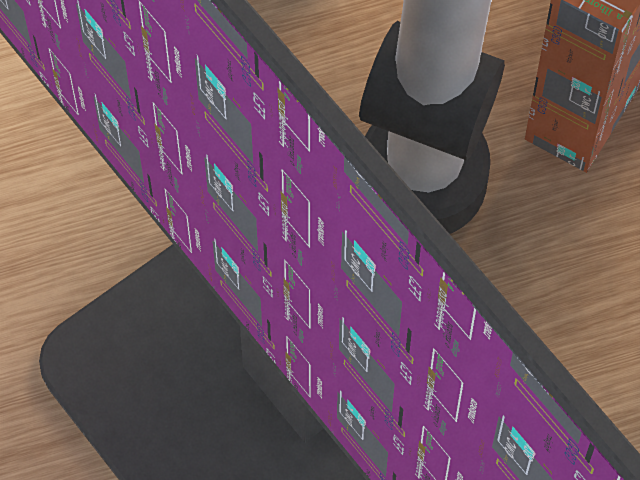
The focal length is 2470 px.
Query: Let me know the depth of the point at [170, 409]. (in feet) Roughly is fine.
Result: 4
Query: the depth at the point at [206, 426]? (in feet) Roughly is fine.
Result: 4
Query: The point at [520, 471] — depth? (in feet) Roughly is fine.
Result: 3
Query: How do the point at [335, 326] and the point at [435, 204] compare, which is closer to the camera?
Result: point at [335, 326]
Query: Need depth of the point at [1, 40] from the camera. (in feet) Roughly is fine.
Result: 5
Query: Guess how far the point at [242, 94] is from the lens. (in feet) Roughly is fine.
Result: 3
